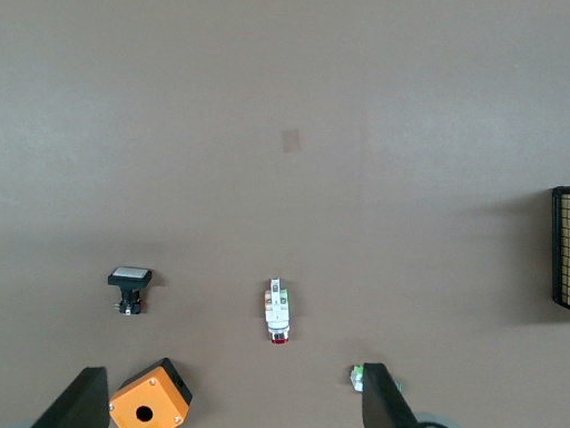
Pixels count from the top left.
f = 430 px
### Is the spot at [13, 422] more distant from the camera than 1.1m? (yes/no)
no

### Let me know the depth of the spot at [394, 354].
It's roughly 0.606m from the lens.

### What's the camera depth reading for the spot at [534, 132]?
0.583m from the camera.

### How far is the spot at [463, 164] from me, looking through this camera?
Approximately 0.585m.

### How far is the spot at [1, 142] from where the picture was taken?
That's 0.568m.

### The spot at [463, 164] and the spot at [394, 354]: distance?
Just about 0.277m.

